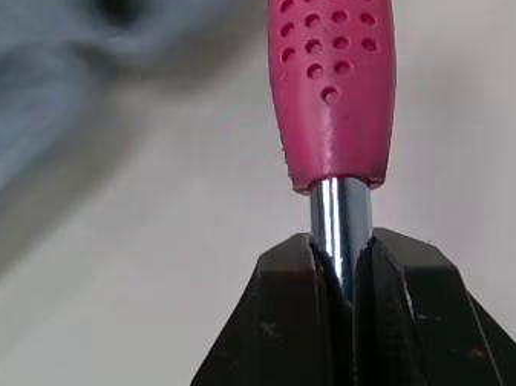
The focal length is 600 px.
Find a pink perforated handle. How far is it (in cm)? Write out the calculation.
Location: (329, 19)
Edges: (269, 13), (390, 8)
Size in the image = sqrt((390 - 269)**2 + (13 - 8)**2) = 121 px
Physical size ~ 2.1 cm
Depth = focal length * physical size / size in the image = 600 * 2.1 / 121 = 10.4 cm
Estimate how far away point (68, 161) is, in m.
0.178
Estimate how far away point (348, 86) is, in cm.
9.6
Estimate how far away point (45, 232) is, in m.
0.181
